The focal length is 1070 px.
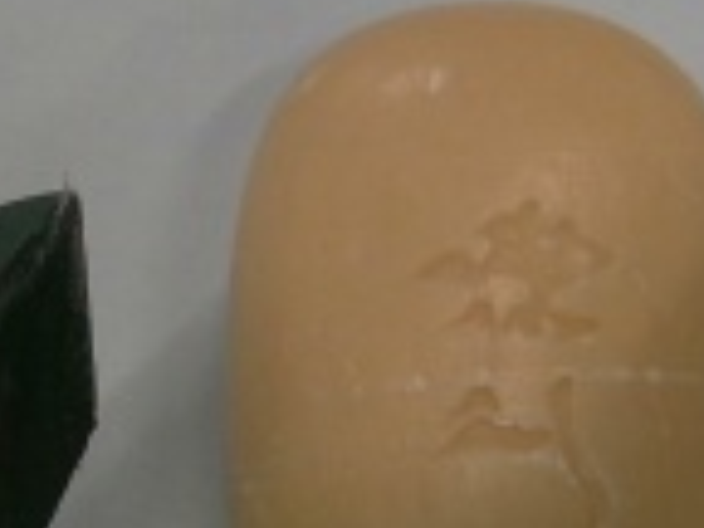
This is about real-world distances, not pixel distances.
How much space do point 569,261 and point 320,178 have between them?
2.7 cm

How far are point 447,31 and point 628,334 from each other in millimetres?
40

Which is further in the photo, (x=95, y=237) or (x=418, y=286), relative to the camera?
(x=95, y=237)

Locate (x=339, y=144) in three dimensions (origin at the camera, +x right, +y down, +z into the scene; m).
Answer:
(-0.001, -0.013, 0.113)

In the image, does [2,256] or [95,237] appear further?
[95,237]

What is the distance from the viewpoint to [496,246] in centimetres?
10.4

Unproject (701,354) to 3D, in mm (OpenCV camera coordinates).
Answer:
(33, 8, 101)

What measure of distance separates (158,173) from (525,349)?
5.8cm

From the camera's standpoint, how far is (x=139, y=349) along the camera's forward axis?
0.128 m

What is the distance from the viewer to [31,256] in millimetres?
87

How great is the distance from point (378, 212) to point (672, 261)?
2.9 centimetres

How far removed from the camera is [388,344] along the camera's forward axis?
0.101 meters

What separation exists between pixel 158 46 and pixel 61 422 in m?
0.068

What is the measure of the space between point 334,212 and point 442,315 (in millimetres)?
16

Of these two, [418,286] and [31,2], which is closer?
[418,286]

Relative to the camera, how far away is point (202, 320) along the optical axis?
12.9 centimetres

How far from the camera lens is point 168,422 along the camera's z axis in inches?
4.91

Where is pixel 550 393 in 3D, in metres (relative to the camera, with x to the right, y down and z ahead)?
(0.018, 0.012, 0.098)

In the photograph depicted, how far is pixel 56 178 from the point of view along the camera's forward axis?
13.6 cm

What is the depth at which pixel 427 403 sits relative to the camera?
9.8 centimetres

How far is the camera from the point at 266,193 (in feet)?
0.378
